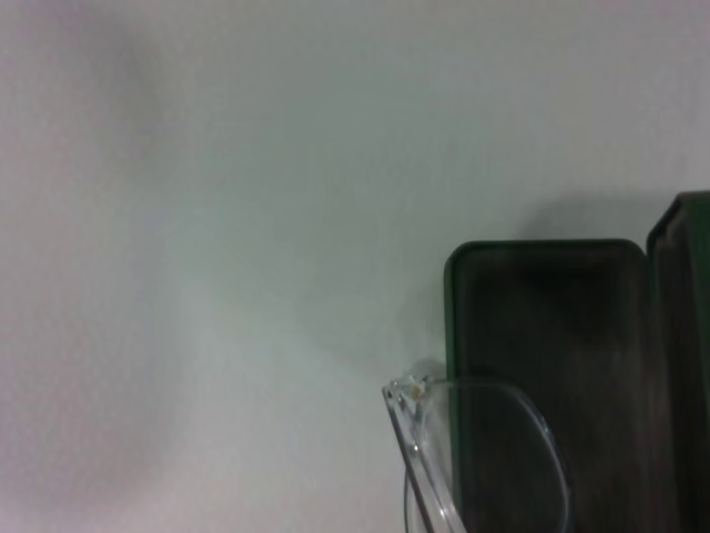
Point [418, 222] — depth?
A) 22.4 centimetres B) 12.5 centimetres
A) 22.4 centimetres
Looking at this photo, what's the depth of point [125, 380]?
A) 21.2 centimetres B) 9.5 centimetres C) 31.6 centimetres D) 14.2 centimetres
A) 21.2 centimetres
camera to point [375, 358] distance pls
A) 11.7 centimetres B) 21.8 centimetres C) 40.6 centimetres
B) 21.8 centimetres
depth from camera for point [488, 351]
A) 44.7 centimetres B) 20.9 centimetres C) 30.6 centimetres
B) 20.9 centimetres
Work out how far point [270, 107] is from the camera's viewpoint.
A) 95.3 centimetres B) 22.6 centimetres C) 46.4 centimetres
B) 22.6 centimetres
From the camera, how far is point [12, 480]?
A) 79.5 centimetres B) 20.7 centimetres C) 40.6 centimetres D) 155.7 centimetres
B) 20.7 centimetres
